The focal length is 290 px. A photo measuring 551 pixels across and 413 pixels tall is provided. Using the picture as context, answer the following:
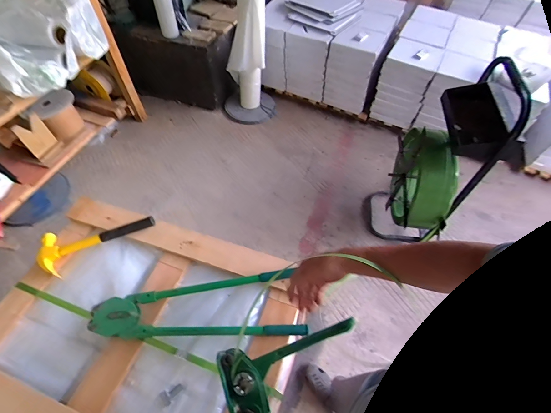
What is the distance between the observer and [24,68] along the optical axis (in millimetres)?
1431

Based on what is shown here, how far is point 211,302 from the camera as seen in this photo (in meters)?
0.775

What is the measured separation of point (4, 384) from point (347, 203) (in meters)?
1.830

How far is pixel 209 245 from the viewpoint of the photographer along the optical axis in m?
0.831

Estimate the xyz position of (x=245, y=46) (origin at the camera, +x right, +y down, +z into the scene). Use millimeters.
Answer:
(-220, -1153, 2115)

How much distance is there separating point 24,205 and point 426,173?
229.9cm

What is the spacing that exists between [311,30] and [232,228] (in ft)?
5.386

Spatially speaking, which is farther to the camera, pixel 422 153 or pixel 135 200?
pixel 135 200

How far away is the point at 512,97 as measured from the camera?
125.5 centimetres

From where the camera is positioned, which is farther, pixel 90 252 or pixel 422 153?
pixel 422 153

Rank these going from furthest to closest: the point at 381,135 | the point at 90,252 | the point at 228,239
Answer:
the point at 381,135
the point at 228,239
the point at 90,252

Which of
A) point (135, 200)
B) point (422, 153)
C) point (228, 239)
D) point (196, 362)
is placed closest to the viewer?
point (196, 362)

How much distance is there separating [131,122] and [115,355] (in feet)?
7.005

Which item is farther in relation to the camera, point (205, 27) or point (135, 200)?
point (205, 27)

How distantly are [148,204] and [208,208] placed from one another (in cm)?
42.0

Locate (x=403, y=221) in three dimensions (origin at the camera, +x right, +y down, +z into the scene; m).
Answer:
(0.657, 0.076, 1.507)

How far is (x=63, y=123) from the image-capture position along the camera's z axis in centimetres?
191.3

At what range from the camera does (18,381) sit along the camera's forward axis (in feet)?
2.193

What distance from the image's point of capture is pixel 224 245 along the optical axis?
0.829 meters

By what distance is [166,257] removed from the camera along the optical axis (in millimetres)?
831

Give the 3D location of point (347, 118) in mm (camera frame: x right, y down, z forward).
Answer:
(624, -763, 2527)

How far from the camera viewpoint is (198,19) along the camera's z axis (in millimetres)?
2368

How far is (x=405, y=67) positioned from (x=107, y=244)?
2.184 metres
